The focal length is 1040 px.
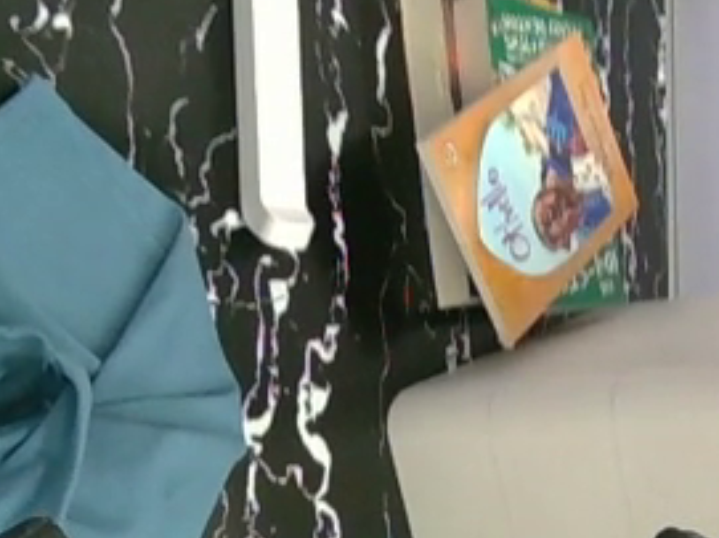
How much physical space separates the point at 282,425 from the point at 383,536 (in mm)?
99

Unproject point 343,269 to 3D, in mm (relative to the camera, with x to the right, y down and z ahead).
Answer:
(-9, 2, 603)

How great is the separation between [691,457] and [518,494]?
108 millimetres

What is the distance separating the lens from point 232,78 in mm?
566

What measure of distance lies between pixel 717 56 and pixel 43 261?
0.74 meters

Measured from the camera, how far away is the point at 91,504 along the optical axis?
408 mm

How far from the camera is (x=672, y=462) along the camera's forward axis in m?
0.48

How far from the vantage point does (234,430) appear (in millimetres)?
502

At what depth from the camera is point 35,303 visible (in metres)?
0.45

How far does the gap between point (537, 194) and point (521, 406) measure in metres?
0.16

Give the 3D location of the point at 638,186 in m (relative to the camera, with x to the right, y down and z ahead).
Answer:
(0.228, -0.065, 0.857)

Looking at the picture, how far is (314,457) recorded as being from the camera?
0.57m

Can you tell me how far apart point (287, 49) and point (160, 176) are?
0.10 m

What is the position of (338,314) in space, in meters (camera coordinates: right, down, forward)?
(-0.012, 0.027, 0.595)

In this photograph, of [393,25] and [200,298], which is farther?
[393,25]

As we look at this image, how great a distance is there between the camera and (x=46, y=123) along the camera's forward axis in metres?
0.47

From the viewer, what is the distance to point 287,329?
0.57m

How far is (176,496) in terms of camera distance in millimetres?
450

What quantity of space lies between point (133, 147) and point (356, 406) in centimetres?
19.2
